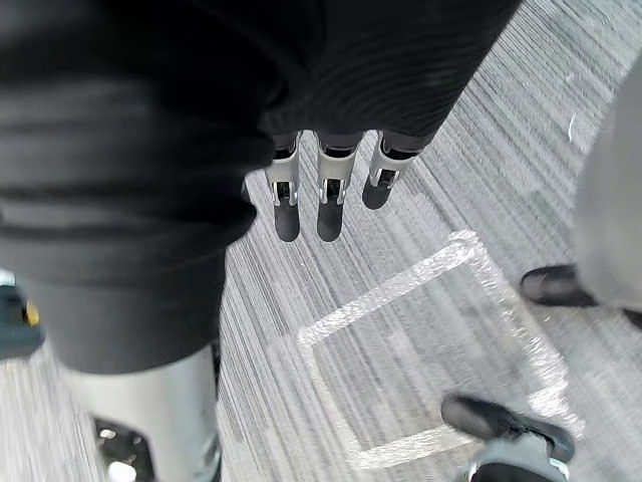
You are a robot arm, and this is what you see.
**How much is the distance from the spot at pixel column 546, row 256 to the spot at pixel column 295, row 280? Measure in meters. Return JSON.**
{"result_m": 0.47}

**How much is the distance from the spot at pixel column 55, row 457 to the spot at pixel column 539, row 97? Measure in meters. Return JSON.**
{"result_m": 2.11}

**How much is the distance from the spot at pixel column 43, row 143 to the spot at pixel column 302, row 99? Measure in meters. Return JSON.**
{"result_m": 0.05}

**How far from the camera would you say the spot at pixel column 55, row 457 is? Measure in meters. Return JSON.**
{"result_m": 1.32}

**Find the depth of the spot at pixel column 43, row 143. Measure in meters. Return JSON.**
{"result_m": 0.04}

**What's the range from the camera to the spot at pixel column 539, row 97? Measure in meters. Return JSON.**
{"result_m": 0.53}

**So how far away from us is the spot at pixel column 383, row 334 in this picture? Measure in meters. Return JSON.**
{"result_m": 0.58}

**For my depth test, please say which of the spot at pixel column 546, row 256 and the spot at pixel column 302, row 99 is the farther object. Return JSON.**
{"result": "spot at pixel column 546, row 256"}

